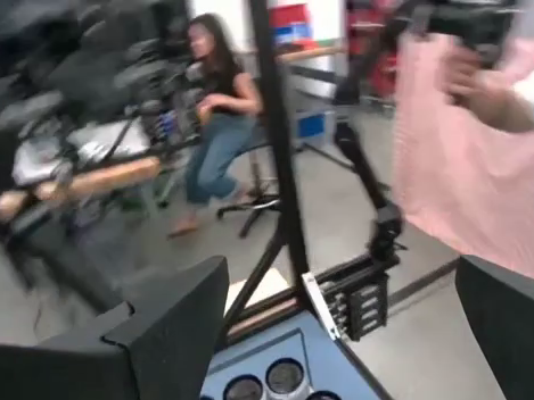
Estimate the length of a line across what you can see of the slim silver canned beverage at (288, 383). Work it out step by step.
True size: about 6.2 cm
Opposite edges: (265, 383), (309, 383)
Size in the image = 309 - 265 = 44 px
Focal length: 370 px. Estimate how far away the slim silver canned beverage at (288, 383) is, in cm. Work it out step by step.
Depth = focal length * true size / size in the image = 370 * 6.2 / 44 = 52.1 cm
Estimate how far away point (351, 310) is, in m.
0.933
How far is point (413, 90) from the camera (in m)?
2.190
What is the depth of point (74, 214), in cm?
253.6
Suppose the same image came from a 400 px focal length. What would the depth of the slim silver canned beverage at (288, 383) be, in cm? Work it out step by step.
Depth = focal length * true size / size in the image = 400 * 6.2 / 44 = 56.4 cm
